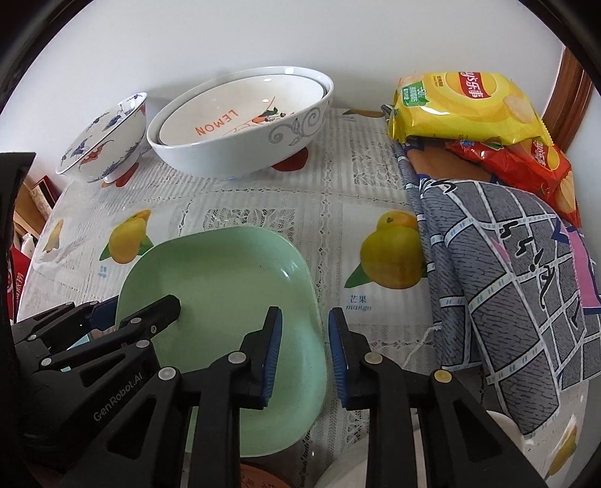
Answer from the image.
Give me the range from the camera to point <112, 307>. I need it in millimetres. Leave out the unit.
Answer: 122
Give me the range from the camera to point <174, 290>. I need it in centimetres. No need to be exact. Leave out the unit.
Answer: 15
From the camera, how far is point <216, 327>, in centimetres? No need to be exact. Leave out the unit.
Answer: 14
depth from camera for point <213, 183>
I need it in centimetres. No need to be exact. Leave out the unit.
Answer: 21
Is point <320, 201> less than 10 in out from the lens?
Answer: Yes
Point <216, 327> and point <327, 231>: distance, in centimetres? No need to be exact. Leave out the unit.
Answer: 11
